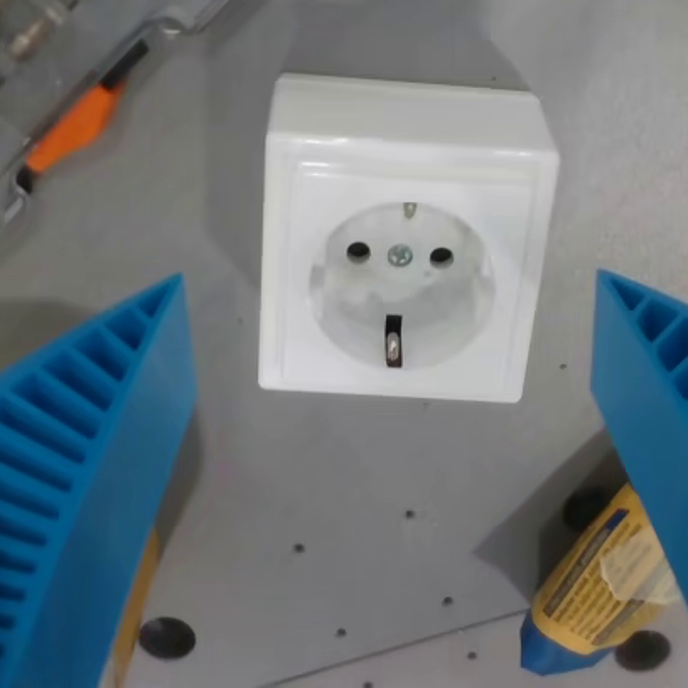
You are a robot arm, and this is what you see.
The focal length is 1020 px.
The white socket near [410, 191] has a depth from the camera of 21cm.
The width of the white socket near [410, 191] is 6cm.
